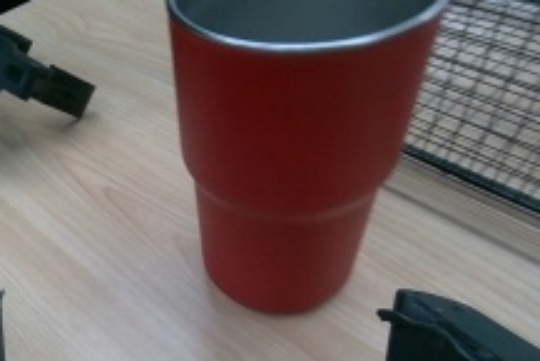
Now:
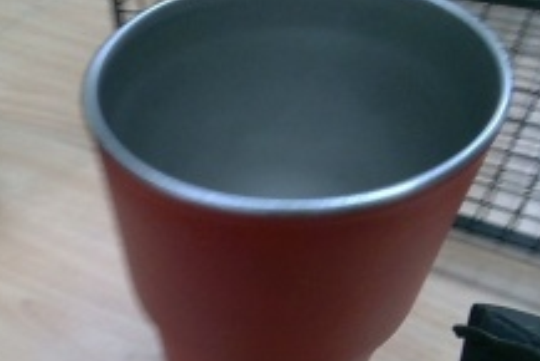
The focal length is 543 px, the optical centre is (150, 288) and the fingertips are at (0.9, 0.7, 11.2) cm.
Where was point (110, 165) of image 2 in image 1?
[174, 23]
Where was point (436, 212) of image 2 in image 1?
[406, 64]
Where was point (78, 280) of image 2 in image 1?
[151, 180]
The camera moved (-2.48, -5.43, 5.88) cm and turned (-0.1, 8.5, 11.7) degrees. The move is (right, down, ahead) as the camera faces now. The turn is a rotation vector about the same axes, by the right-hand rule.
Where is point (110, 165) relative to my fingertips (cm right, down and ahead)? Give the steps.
Match in image 1: (174, 23)
Lens distortion: small
Without the rotation = (174, 23) rotated by (0.1, -8.5, -11.7) degrees = (39, 28)
Parallax in y = 28 - 165 = -137 px
Pixels from centre = 28 - 288 = -260 px
Depth = (focal length * move down - pixels from centre * move ahead) / parallax = (543 * (-5.43) - (-260) * 5.88) / (-137) = (-2948.49 - (-1528.8)) / (-137) = -1419.69 / (-137) = 10.4 cm
Right of the camera = (x - centre x) * depth / focal length = (110 - 150) * 10.4 / 543 = -0.8 cm
Down from the camera = (y - centre y) * depth / focal length = (165 - 288) * 10.4 / 543 = -2.4 cm
Offset = (right, down, depth) - fingertips = (-0.8, -2.4, 10.4) - (0.9, 0.7, 11.2) = (-1.7, -3.1, -0.8) cm
Between the fingers? no
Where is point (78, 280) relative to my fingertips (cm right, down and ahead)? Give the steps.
Match in image 1: (151, 180)
Lens distortion: small
Without the rotation = (151, 180) rotated by (0.1, -8.5, -11.7) degrees = (48, 188)
Parallax in y = 188 - 280 = -92 px
Pixels from centre = 188 - 288 = -100 px
Depth = (focal length * move down - pixels from centre * move ahead) / parallax = (543 * (-5.43) - (-100) * 5.88) / (-92) = (-2948.49 - (-588)) / (-92) = -2360.49 / (-92) = 25.7 cm
Right of the camera = (x - centre x) * depth / focal length = (78 - 150) * 25.7 / 543 = -3.4 cm
Down from the camera = (y - centre y) * depth / focal length = (280 - 288) * 25.7 / 543 = -0.4 cm
Offset = (right, down, depth) - fingertips = (-3.4, -0.4, 25.7) - (0.9, 0.7, 11.2) = (-4.3, -1.1, 14.5) cm
Between the fingers? no
